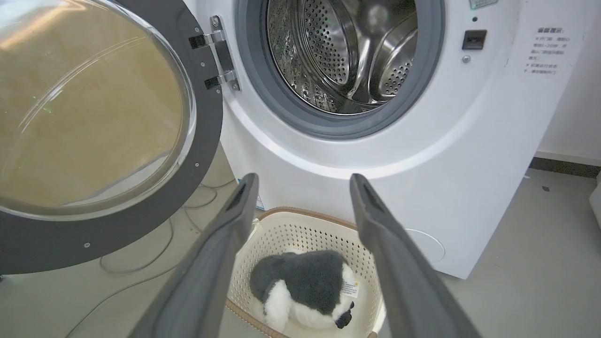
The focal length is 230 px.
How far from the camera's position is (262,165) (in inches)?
22.74

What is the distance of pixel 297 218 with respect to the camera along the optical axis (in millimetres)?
536

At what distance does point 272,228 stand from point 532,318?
0.556 meters

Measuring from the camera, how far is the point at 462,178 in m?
0.345

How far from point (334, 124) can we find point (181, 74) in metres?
0.283

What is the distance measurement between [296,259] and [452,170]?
325 millimetres

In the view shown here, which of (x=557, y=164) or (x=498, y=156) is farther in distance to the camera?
(x=557, y=164)

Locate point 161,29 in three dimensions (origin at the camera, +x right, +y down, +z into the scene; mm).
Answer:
(-219, -216, 354)

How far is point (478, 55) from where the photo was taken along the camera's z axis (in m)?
0.268

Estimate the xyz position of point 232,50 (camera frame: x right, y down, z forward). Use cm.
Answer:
(-13.2, -22.7, 44.6)

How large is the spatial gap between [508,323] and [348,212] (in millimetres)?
368

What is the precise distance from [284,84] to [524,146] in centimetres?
42.5

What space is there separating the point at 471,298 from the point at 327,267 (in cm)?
32.1

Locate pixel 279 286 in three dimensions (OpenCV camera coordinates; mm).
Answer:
(-40, 227, 434)

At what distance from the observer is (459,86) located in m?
0.296

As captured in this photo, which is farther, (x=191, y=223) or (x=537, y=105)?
(x=191, y=223)

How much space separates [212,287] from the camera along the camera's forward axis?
0.063 m

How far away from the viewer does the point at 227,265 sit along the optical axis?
7.4 centimetres

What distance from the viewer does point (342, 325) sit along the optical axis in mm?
394

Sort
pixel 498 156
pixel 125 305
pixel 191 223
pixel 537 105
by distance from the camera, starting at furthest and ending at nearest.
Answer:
pixel 191 223 > pixel 125 305 > pixel 498 156 > pixel 537 105

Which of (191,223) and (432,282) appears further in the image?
(191,223)

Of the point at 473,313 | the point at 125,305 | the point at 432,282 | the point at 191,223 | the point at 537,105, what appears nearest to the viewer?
the point at 432,282

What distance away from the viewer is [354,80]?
2.414 ft
